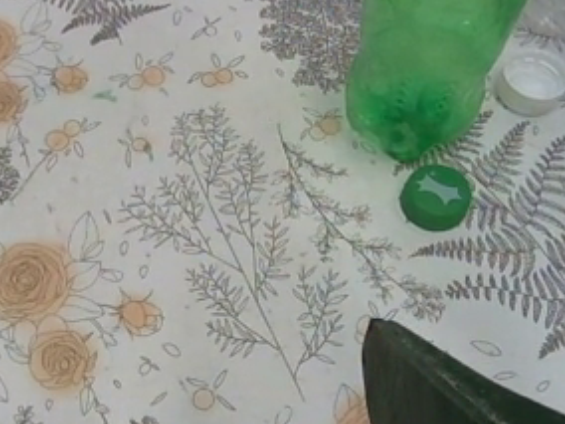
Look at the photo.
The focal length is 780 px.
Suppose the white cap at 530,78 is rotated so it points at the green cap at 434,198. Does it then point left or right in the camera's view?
Left
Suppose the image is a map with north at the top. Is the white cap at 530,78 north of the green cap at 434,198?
Yes
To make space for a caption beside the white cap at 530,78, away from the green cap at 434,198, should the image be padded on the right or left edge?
Right
